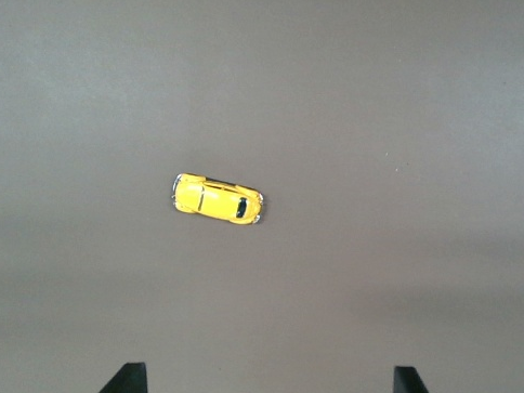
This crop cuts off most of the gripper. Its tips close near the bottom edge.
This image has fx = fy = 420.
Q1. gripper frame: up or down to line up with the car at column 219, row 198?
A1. Up

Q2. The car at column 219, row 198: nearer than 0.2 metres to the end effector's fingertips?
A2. No

